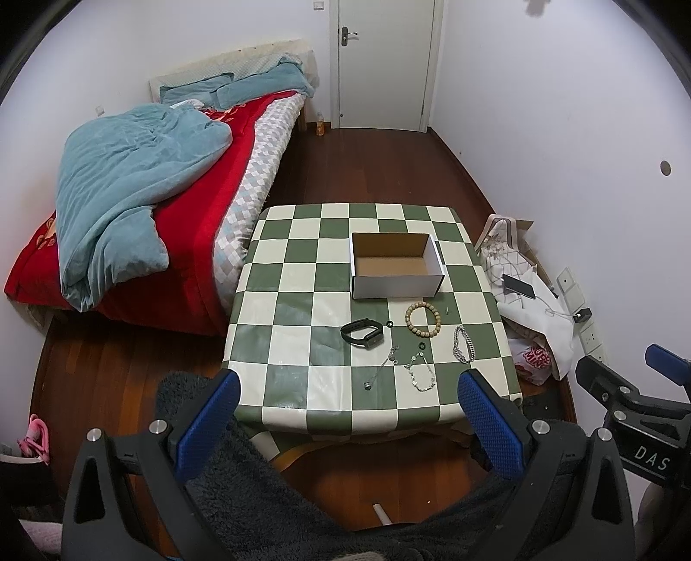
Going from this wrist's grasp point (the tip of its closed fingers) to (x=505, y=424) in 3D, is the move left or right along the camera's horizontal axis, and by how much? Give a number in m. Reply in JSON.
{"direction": "right", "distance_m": 0.052}

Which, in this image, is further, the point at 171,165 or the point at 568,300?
the point at 568,300

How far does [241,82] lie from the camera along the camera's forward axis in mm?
1464

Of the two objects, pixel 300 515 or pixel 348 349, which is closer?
pixel 300 515

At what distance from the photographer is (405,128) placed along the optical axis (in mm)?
2185

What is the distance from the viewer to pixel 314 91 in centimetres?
168.1

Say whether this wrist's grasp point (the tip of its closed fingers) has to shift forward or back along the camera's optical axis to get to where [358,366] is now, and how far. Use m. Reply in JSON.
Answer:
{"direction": "forward", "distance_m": 0.321}

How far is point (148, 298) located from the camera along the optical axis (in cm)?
63.6

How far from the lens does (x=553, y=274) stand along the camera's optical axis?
877 mm

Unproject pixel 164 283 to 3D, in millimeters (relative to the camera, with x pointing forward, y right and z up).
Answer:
(602, -503, 25)

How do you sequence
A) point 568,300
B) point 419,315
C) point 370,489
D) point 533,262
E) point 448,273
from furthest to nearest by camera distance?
point 533,262, point 568,300, point 370,489, point 448,273, point 419,315

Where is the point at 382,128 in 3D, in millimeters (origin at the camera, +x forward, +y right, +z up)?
(2198, 342, 1590)

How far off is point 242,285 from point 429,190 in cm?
142.1

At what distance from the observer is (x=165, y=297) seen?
0.63 m

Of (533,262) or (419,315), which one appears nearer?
(419,315)

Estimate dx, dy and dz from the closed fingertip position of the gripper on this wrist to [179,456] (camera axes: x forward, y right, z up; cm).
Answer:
(-7.5, -5.0, -1.4)

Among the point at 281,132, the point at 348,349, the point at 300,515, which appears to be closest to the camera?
the point at 300,515

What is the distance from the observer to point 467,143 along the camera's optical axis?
1.52 m

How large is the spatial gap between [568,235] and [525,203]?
33.5 cm

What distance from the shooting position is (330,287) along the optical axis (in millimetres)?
552

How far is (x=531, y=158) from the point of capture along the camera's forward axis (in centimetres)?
91.0

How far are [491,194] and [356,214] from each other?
3.694 feet

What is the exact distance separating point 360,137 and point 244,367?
2.20 meters

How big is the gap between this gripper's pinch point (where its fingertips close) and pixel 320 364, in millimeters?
339

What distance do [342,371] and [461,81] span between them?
2088 millimetres

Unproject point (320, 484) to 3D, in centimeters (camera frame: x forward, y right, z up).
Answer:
(65.0, -8.2, -58.4)

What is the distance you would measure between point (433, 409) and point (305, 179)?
5.151 feet
